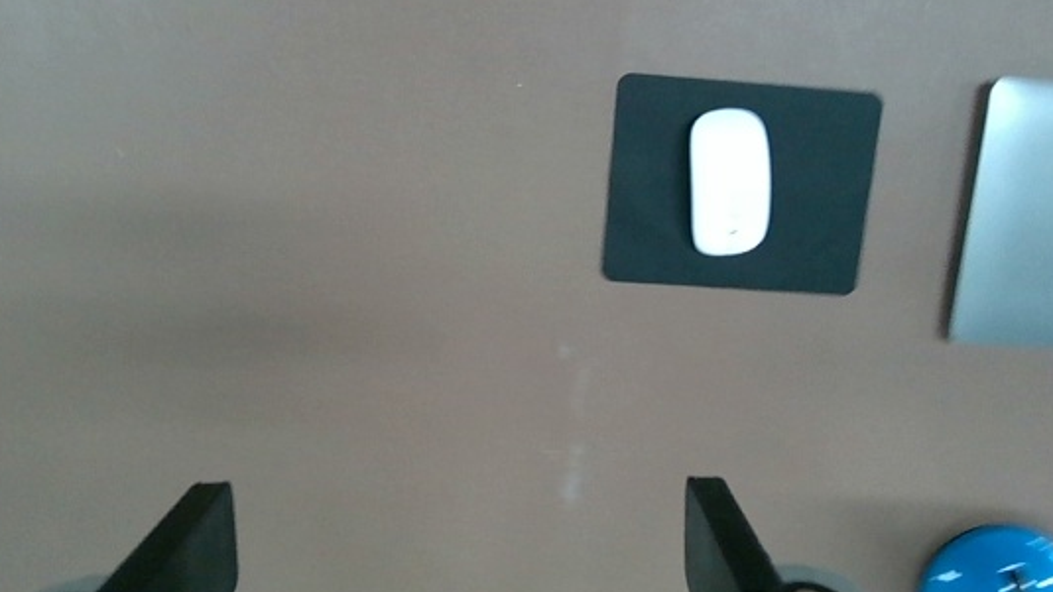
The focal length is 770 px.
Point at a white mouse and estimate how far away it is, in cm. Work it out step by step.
Pixel: (731, 168)
Edge pixels: (730, 109), (730, 254)
Apparent size = 254 - 109 = 145 px
Real size ~ 11.2 cm
Depth = focal length * real size / apparent size = 770 * 11.2 / 145 = 59.5 cm
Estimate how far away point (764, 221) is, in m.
0.589
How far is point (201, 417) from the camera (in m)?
0.617
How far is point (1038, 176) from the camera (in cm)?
59.3
